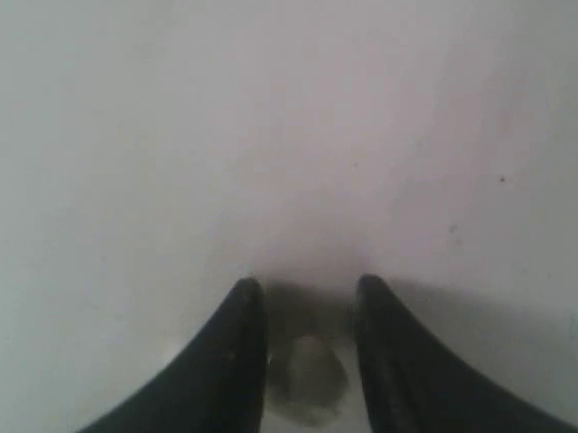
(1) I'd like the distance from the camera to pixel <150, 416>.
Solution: 2.7 inches.
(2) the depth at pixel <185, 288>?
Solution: 4.8 inches.
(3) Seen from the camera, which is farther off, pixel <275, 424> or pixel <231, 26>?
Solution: Pixel <275, 424>.
